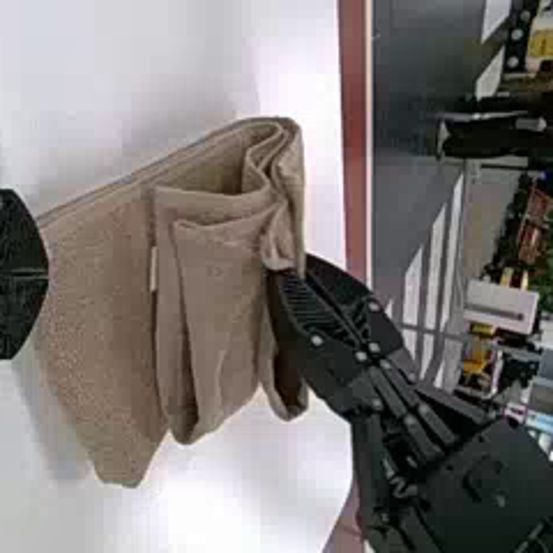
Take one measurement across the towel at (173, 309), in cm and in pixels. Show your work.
Physical size ≈ 15.3 cm
Opposite edges: (43, 366), (303, 253)
Apparent size = √((303 - 43)² + (366 - 253)²) = 283 px
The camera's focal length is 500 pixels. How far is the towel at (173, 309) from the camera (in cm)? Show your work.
Depth = focal length · physical size / apparent size = 500 · 15.3 / 283 = 27.0 cm
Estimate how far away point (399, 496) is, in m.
0.228
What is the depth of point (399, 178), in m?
3.757
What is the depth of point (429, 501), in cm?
21.6
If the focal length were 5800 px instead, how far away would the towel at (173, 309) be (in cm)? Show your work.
Depth = focal length · physical size / apparent size = 5800 · 15.3 / 283 = 313.6 cm
